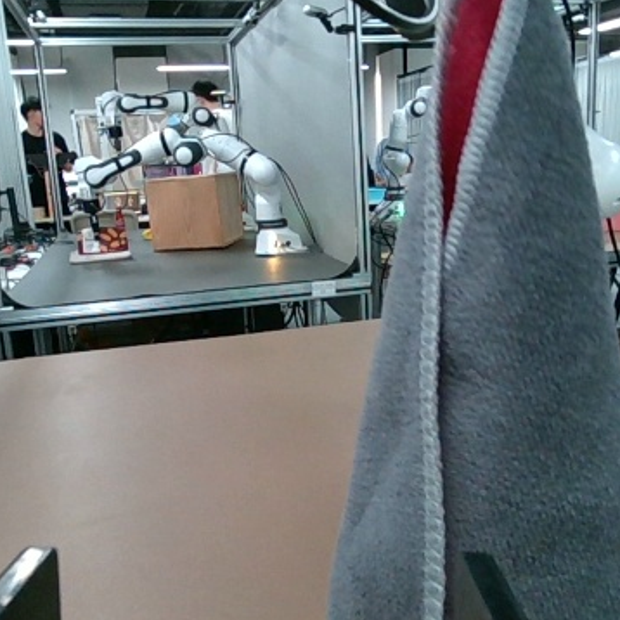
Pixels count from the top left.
(1) what correction lines the end effector up with the towel seen at <506, 355>? horizontal and vertical
A: 62 millimeters to the right and 50 millimeters up
B: 62 millimeters to the right and 50 millimeters down
C: 62 millimeters to the left and 50 millimeters up
D: 62 millimeters to the left and 50 millimeters down
Solution: A
(2) The towel seen at <506, 355>: still ahead of the fingertips after they advance 20 millimeters in the direction they face?
A: No
B: Yes
Solution: A
